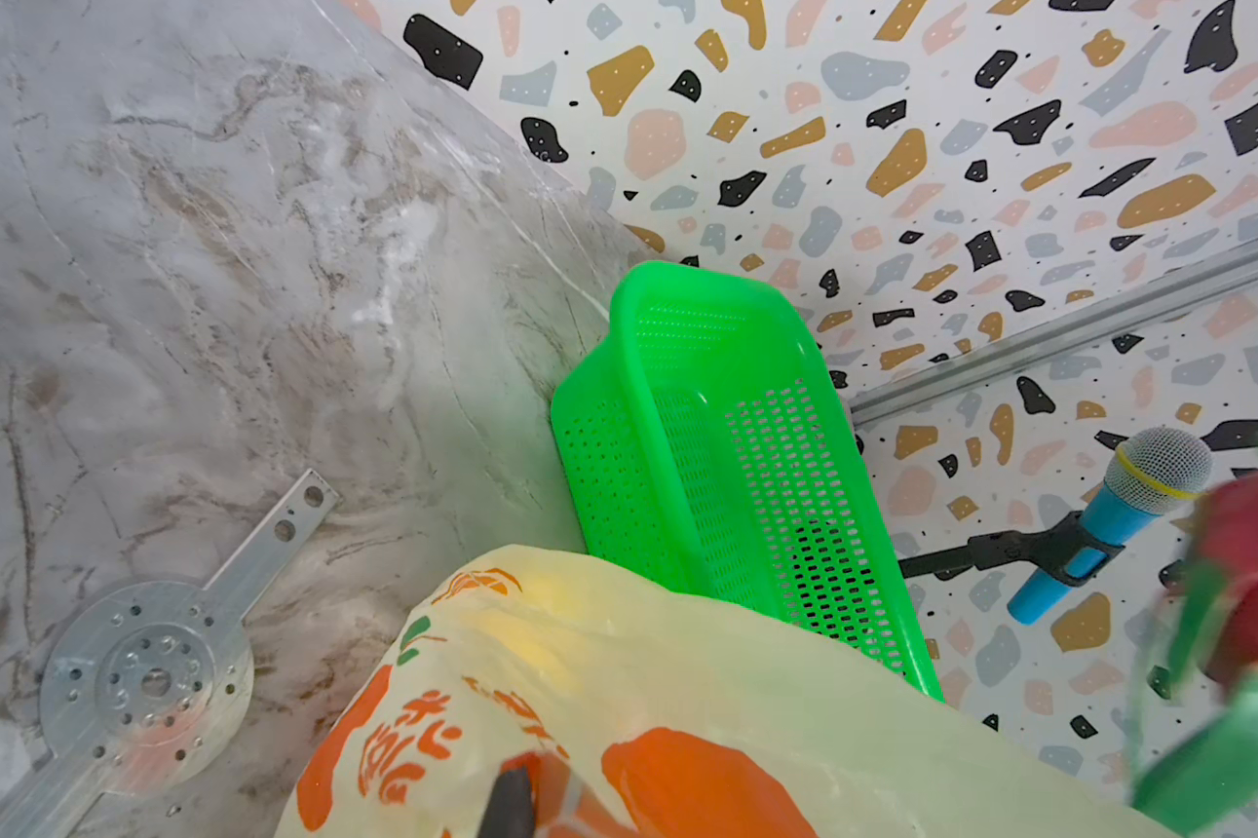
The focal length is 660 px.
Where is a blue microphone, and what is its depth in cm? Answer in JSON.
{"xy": [1161, 460], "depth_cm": 43.8}
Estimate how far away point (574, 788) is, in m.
0.157
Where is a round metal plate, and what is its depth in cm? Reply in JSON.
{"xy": [140, 691], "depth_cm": 23.1}
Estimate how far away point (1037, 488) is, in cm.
71.7
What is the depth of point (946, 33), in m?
0.453
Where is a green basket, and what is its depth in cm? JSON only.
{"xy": [719, 479], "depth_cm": 54.0}
